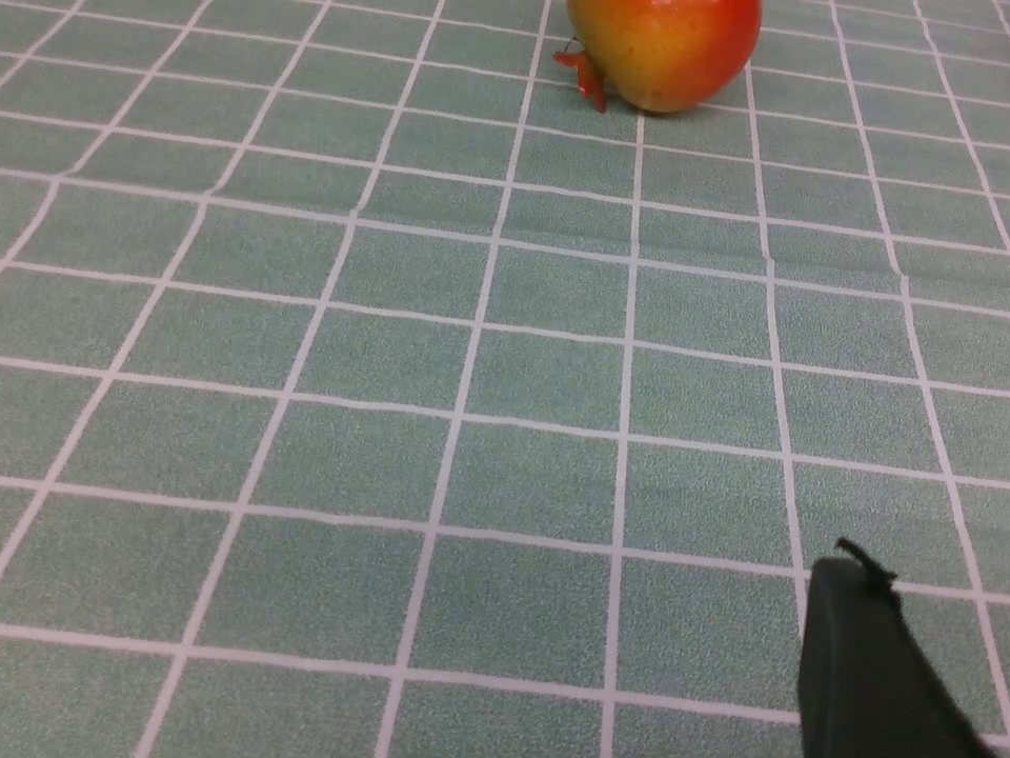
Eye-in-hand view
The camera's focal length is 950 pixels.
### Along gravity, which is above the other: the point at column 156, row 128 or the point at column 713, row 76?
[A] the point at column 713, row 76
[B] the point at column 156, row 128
A

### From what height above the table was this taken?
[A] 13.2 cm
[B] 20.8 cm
B

